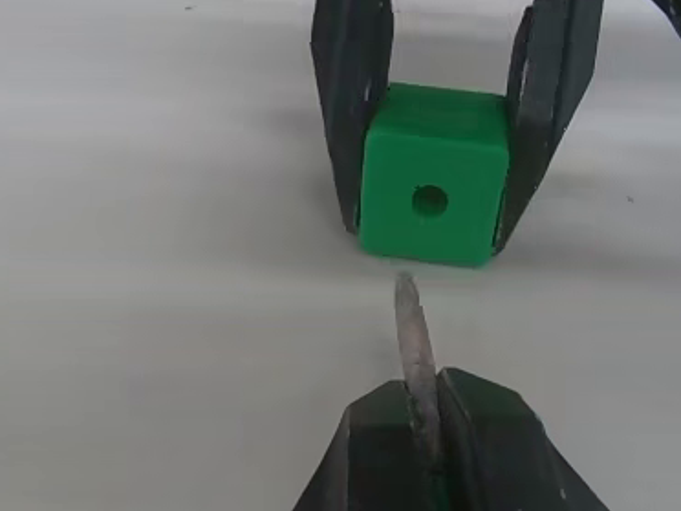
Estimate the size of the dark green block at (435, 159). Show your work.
Real size ~ 3.7 cm
Opposite edges: (423, 258), (445, 89)
Size in pixels = sqrt((445 - 423)**2 + (258 - 89)**2) = 170 px
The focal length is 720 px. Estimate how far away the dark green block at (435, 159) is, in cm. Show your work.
Distance = focal length * real size / size in pixels = 720 * 3.7 / 170 = 15.7 cm
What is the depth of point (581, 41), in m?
0.143
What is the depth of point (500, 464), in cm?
7.2
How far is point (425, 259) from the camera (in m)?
0.161
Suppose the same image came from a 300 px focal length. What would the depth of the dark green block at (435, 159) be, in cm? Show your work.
Distance = focal length * real size / size in pixels = 300 * 3.7 / 170 = 6.5 cm
